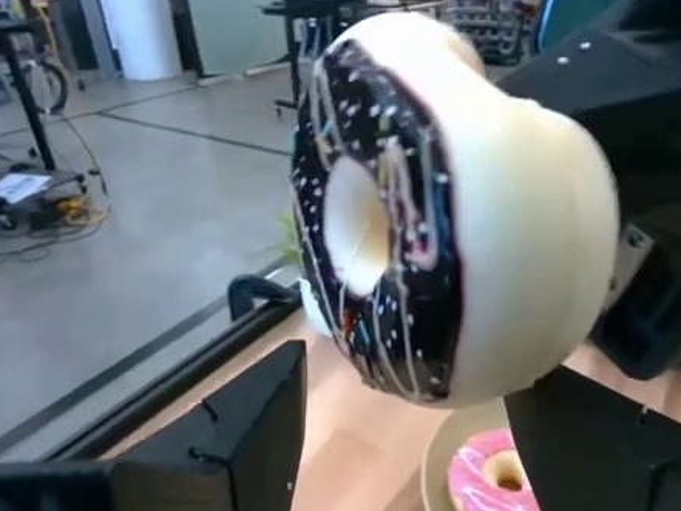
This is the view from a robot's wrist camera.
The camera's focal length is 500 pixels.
Operator: What's the along-axis gap between the gripper tips and the beige plate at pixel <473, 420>?
Robot: 231 mm
Operator: fingers -> the small donut at pixel <456, 209>: lateral, vertical, depth?
Robot: 2 mm right, 41 mm up, 32 mm back
Operator: From the wrist cam's point of view, where is the beige plate relative to the gripper's aim, horizontally and vertically?
Robot: 73 mm right, 182 mm down
